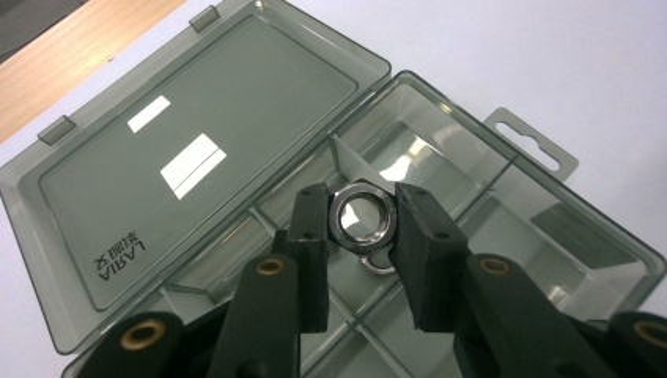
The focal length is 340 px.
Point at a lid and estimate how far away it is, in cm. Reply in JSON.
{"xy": [142, 169], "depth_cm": 20.0}
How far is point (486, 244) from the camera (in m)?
0.168
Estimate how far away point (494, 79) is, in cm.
20.0
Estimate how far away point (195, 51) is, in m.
0.224
